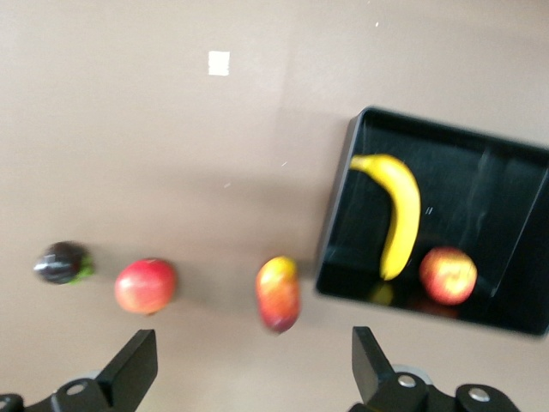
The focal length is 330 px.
**Check whether the apple located at (447, 269) sits less than 0.8 metres away from the jaw tips.
Options: Yes | No**
Yes

**Compute the distance from the fingertips to the banana.
Options: 0.192 metres | 0.338 metres**
0.338 metres

